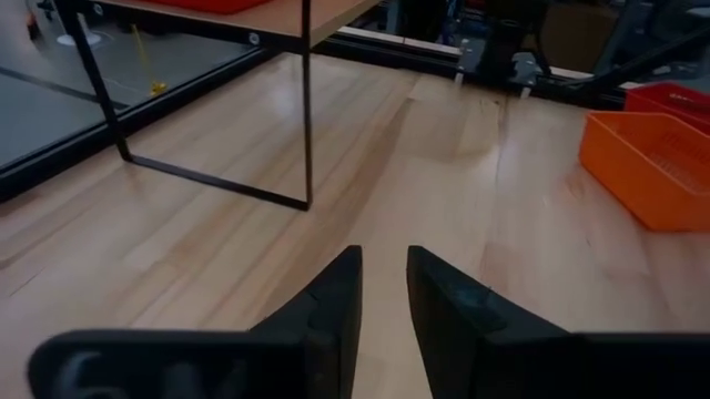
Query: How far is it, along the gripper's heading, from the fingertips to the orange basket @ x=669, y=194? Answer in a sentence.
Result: Counting only the direction the gripper points, the orange basket @ x=669, y=194 is ahead of the jaw tips by 0.202 m.
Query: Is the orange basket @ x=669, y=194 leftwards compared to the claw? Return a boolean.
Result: False
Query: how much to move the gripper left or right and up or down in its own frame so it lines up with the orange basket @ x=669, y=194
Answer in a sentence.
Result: It's 0.265 m right and 0.044 m down in the gripper's frame.
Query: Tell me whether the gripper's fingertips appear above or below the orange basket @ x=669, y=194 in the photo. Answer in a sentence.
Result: In the photo, the gripper's fingertips are below the orange basket @ x=669, y=194.
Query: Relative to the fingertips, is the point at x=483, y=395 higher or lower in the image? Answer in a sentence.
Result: In the image, the point at x=483, y=395 appears lower than the fingertips.
